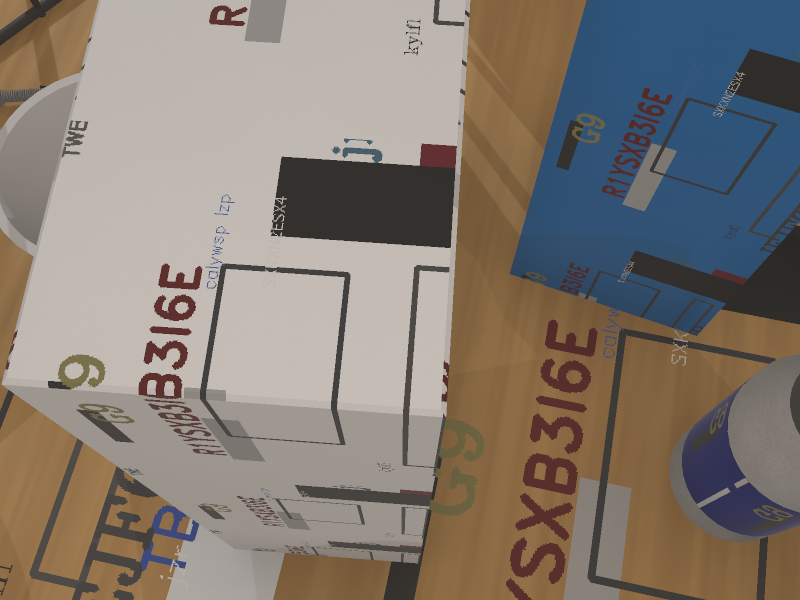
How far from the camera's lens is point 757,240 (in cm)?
25.9

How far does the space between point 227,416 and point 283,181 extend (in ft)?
0.118

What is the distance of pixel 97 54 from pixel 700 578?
0.250 m

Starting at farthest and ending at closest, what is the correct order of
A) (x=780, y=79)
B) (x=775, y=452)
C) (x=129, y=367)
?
(x=775, y=452), (x=780, y=79), (x=129, y=367)

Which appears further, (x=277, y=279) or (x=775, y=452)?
(x=775, y=452)

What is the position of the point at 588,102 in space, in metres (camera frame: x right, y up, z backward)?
(0.048, 0.051, -0.230)

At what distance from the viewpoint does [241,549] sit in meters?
0.299

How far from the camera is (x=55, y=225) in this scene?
0.132 meters

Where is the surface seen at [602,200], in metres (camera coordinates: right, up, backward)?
(0.061, 0.030, -0.269)

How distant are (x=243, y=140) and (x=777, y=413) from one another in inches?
6.48

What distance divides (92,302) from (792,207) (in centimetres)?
18.7

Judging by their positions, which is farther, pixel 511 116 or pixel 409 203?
pixel 511 116

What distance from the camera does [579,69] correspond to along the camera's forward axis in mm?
220

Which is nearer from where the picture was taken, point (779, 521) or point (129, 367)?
point (129, 367)

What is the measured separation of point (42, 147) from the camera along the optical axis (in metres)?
0.282

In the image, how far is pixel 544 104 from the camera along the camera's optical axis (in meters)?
0.367

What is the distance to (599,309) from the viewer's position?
13.10 inches

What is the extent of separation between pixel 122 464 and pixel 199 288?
2.39 inches

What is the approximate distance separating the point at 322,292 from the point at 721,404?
184mm

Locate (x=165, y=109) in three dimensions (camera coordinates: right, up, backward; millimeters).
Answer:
(-37, 30, -140)

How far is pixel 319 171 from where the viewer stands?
13.6 centimetres

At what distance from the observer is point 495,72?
37.2 cm

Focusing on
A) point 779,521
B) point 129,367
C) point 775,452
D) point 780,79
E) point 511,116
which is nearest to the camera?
point 129,367
